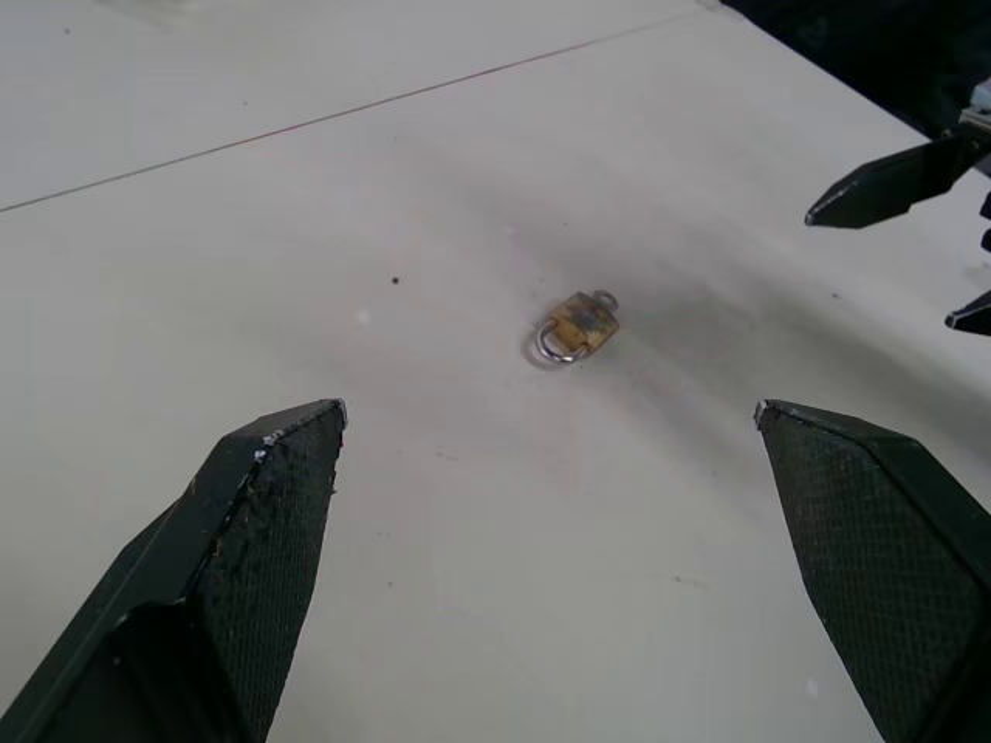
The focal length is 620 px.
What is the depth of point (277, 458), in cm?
7.4
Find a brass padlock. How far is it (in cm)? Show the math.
Pixel: (579, 324)
Endpoints: (562, 302), (595, 351)
Apparent size = sqrt((595 - 562)^2 + (351 - 302)^2) = 59 px
Physical size: about 2.4 cm
Distance from the camera = focal length * physical size / apparent size = 620 * 2.4 / 59 = 25.2 cm
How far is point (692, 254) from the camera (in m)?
0.306
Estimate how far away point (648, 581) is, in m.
0.176
